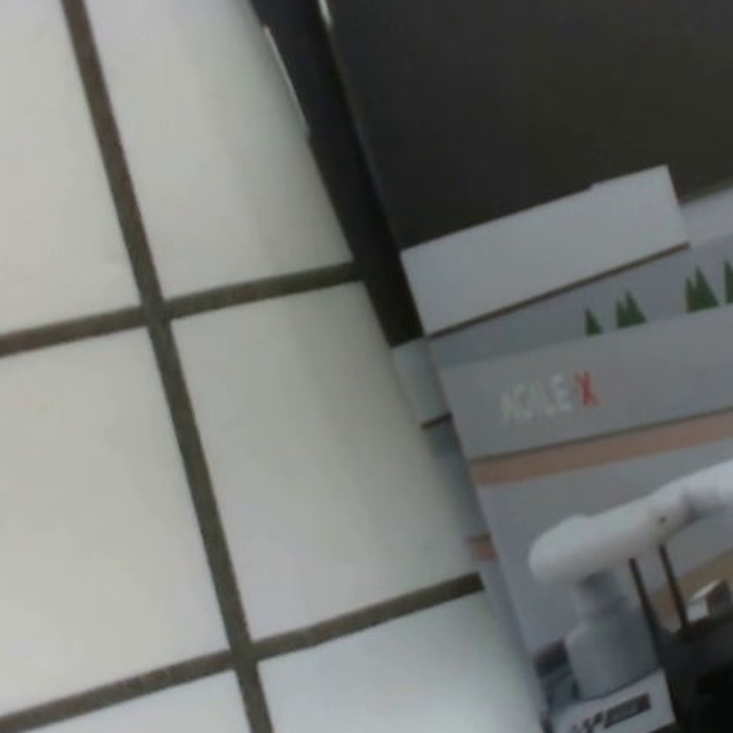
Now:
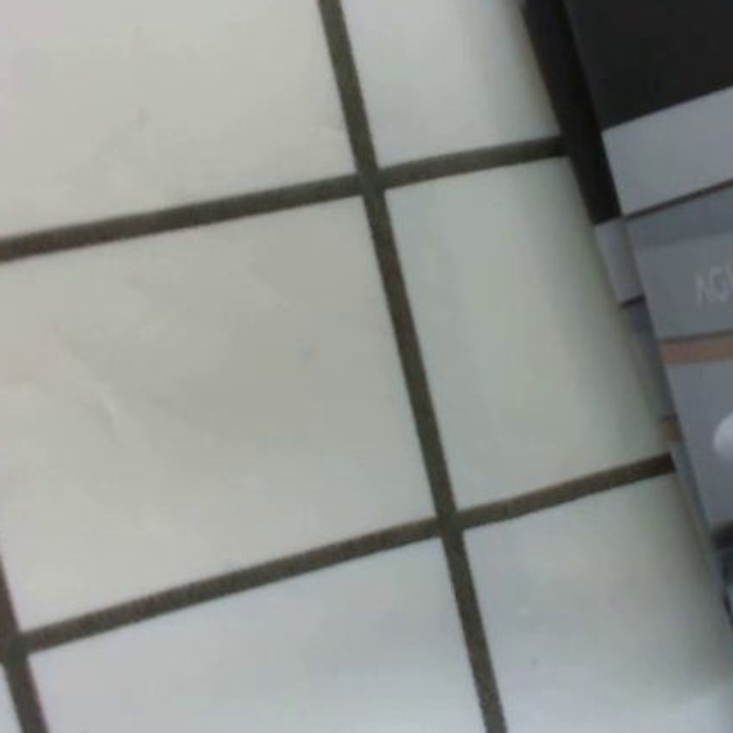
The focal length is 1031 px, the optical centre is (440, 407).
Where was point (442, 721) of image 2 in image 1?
out of view
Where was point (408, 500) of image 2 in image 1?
[199, 633]
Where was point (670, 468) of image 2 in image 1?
[478, 588]
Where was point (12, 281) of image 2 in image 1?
out of view
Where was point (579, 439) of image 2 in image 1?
[381, 562]
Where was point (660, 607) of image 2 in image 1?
[470, 731]
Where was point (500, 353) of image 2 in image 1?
[296, 479]
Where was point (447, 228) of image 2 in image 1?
[238, 357]
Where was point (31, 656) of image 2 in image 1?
out of view
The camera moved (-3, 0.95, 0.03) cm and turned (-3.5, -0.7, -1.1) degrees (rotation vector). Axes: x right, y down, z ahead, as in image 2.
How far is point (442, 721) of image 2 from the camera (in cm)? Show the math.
Match in image 1: out of view, so can't triangulate
Depth ≈ 16.1 cm
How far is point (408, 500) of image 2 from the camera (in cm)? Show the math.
Match in image 1: (199, 633)
Lens distortion: small
Without the rotation = (199, 633) rotated by (3.5, 0.7, 1.1) degrees = (211, 563)
Disparity in x = 211 - 408 = -197 px
Pixels from centre = 211 - 440 = -229 px
Depth = (focal length × move right - pixels from centre × move ahead) / disparity = (1031 × (-3) - (-229) × 0.03) / (-197) = (-3093 - (-6.87)) / (-197) = -3086.13 / (-197) = 15.7 cm
